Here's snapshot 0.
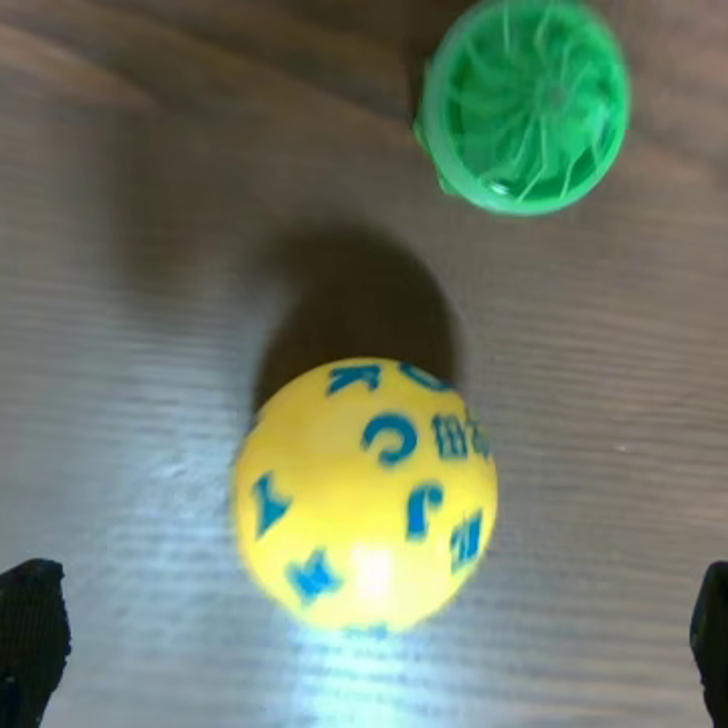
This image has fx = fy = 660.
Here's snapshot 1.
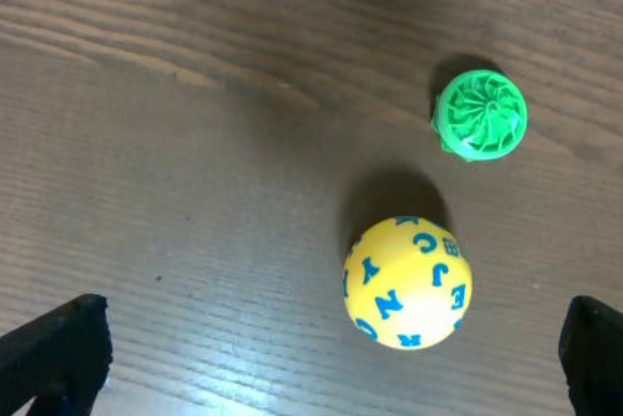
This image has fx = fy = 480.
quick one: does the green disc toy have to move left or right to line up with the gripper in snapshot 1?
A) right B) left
B) left
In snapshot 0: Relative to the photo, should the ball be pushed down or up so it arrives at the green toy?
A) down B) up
B) up
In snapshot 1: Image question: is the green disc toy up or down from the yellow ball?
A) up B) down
A) up
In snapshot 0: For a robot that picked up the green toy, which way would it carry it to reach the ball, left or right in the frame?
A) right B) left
B) left
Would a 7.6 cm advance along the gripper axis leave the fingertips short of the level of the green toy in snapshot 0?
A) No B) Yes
B) Yes
